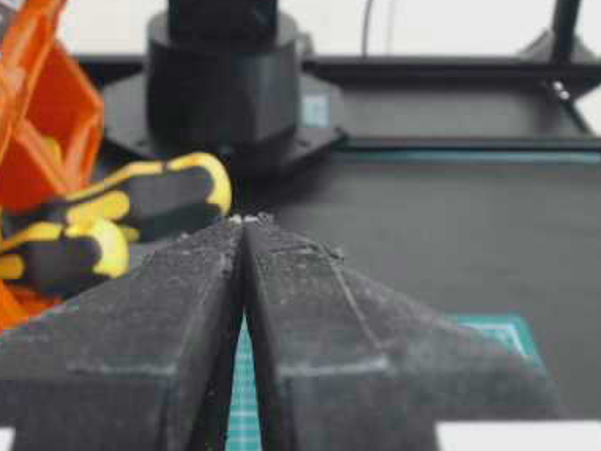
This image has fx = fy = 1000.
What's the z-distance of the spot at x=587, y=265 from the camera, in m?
Approx. 0.691m.
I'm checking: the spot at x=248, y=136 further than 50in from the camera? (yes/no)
No.
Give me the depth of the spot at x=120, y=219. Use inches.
Approx. 15.4in.
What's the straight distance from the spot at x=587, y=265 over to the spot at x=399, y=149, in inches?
Approx. 7.5in.
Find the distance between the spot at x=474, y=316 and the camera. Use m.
Approx. 0.148m.
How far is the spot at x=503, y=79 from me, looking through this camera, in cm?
Approx. 95.3cm.
